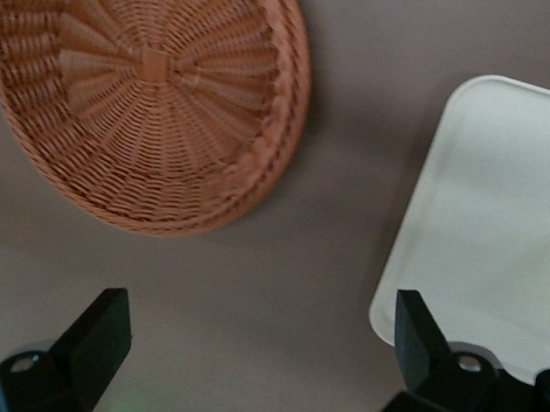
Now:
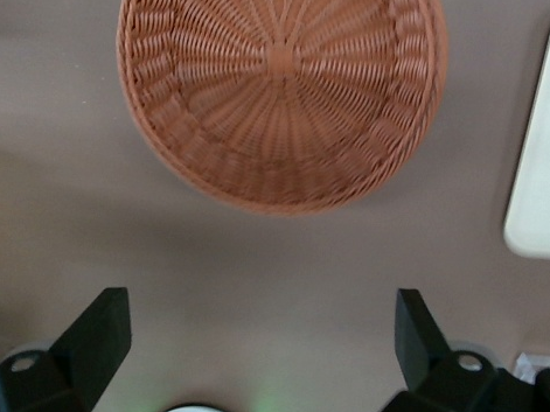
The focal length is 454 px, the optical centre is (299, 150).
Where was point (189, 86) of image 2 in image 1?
[68, 74]
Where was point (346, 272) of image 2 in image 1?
[203, 308]
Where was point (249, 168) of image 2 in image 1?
[111, 171]
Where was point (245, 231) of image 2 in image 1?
[110, 237]
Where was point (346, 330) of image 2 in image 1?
[196, 371]
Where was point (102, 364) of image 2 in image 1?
on the gripper
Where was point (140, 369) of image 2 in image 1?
out of view
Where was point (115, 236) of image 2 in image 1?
out of view
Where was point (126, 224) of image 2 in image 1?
[0, 199]
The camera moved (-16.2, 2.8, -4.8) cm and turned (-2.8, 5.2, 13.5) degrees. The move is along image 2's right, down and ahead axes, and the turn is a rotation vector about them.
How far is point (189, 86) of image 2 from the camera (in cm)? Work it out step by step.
Match in image 1: (68, 74)
Lens distortion: small
Corrected for the turn = (68, 74) rotated by (2.8, -5.2, -13.5) degrees = (-3, 111)
Disparity in x = -3 - 189 = -192 px
Pixels from centre = -3 - 299 = -302 px
Depth = (focal length * move right - pixels from centre * move ahead) / disparity = (454 * (-16.2) - (-302) * (-4.8)) / (-192) = (-7354.8 - 1449.6) / (-192) = -8804.4 / (-192) = 45.9 cm
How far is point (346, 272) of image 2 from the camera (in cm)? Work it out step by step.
Match in image 1: (203, 308)
Lens distortion: small
Corrected for the turn = (203, 308) rotated by (2.8, -5.2, -13.5) degrees = (199, 309)
Disparity in x = 199 - 346 = -147 px
Pixels from centre = 199 - 299 = -100 px
Depth = (focal length * move right - pixels from centre * move ahead) / disparity = (454 * (-16.2) - (-100) * (-4.8)) / (-147) = (-7354.8 - 480) / (-147) = -7834.8 / (-147) = 53.3 cm
